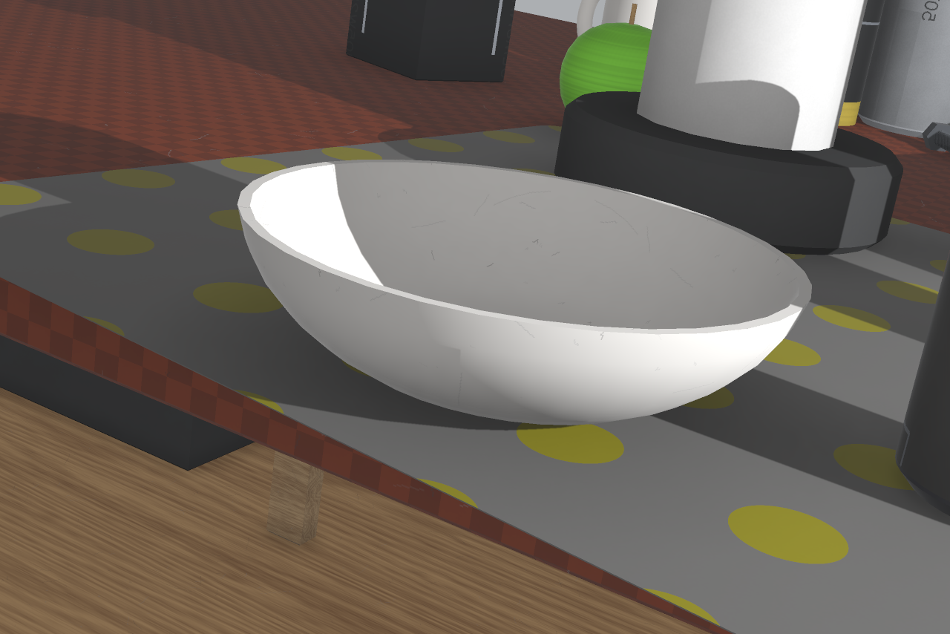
Estimate depth: the bowl at <519, 272>.
=> ~40.2 cm
Which of the spot at pixel <425, 51> and the spot at pixel <461, 523> is at the front, depth-wise?
=> The spot at pixel <461, 523>
Find the distance between the spot at pixel <379, 275> and the camera.
=> ~38.5 cm
If I'm looking through this camera, how far away is the spot at pixel <10, 543>?
=> ~178.2 cm
What's the distance from my viewpoint to the spot at pixel <936, 88>?
=> ~85.0 cm
Checking: how far is the spot at pixel <936, 88> from the bowl at <519, 272>?
=> ~54.0 cm
How far away from the viewer does the spot at pixel <898, 206> sit?
=> ~64.5 cm
